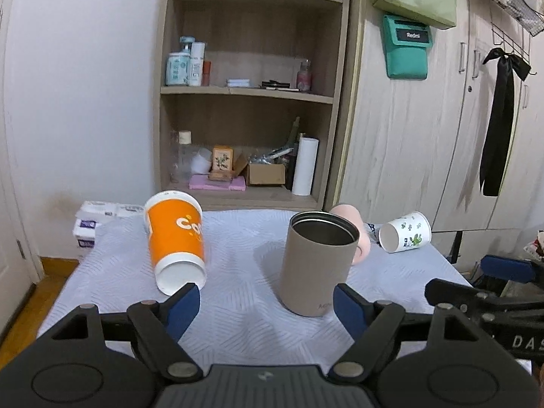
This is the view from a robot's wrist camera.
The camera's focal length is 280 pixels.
1. To centre the orange paper cup located at (172,214) in a zoomed-in view, which direction should the view window pan, right or left?
left
2. Would a leftward swipe starting at the orange paper cup located at (172,214), as seen by the camera, head toward the small white paper cup located at (410,231)?
no
3. If this photo were printed as a transparency, would the small white paper cup located at (410,231) appear on the right or left when viewed face-down?
left
